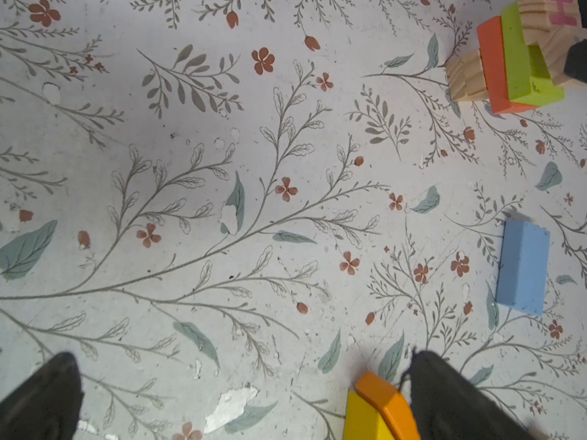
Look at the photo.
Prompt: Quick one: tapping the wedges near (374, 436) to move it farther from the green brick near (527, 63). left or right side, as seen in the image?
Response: right

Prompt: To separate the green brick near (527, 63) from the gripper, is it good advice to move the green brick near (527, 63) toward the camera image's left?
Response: no

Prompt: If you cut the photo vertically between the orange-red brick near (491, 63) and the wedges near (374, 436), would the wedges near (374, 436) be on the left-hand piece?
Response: yes

